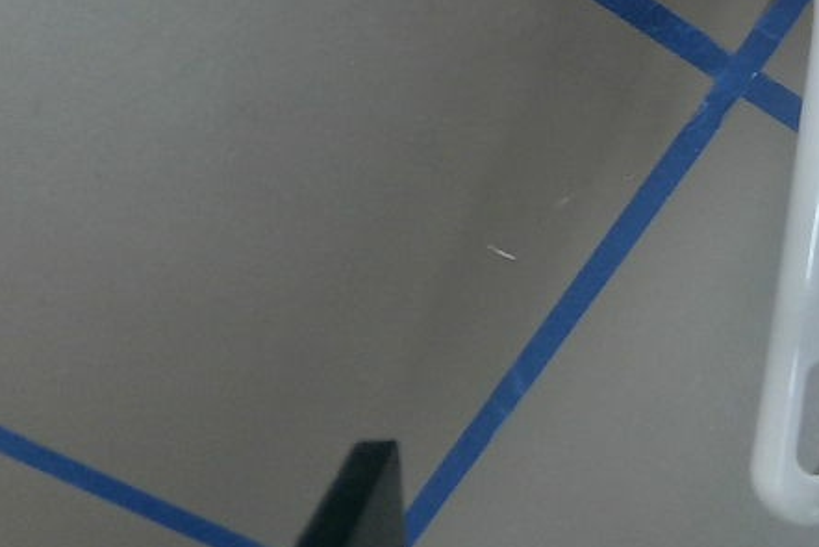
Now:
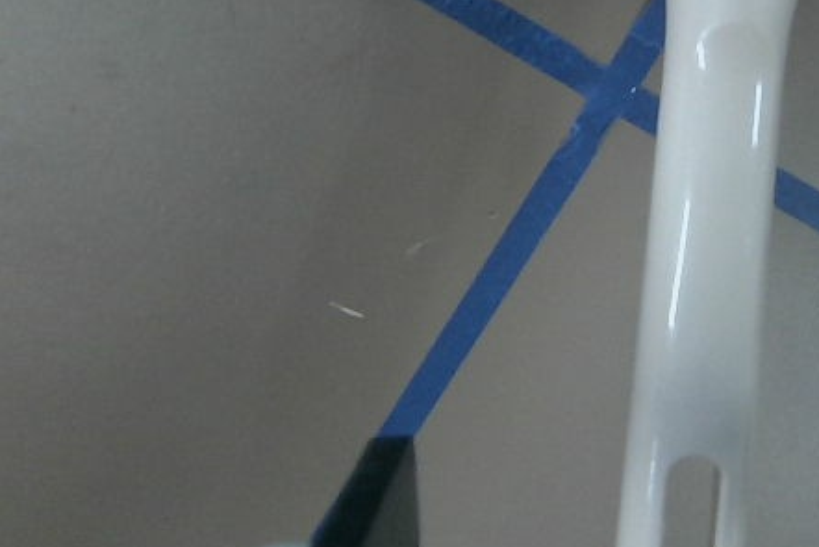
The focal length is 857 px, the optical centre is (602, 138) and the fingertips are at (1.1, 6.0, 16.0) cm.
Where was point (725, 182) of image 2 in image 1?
out of view
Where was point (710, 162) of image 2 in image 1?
out of view
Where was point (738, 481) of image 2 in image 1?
out of view
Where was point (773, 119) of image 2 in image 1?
out of view
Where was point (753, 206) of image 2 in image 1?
out of view
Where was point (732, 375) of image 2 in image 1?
out of view
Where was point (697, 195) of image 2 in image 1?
out of view
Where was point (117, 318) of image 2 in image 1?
[309, 253]
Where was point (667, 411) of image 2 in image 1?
[808, 325]
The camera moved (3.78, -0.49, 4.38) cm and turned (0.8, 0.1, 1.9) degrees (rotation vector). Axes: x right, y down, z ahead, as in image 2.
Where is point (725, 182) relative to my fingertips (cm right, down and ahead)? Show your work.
Match in image 1: out of view, so can't triangulate
Depth ≈ 16.0 cm
Right of the camera = (x − centre x) × depth ÷ focal length = (725 − 602) × 16.0 ÷ 857 = 2.3 cm
Down from the camera = (y − centre y) × depth ÷ focal length = (182 − 138) × 16.0 ÷ 857 = 0.8 cm
Offset = (right, down, depth) − fingertips = (2.3, 0.8, 16.0) − (1.1, 6.0, 16.0) = (1.2, -5.2, 0.0) cm
Between the fingers? no
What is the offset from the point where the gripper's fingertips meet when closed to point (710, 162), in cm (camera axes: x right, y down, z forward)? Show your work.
Match in image 1: out of view, so can't triangulate
Depth ≈ 16.0 cm
Right of the camera = (x − centre x) × depth ÷ focal length = (710 − 602) × 16.0 ÷ 857 = 2.0 cm
Down from the camera = (y − centre y) × depth ÷ focal length = (162 − 138) × 16.0 ÷ 857 = 0.4 cm
Offset = (right, down, depth) − fingertips = (2.0, 0.4, 16.0) − (1.1, 6.0, 16.0) = (0.9, -5.6, 0.0) cm
Between the fingers? no
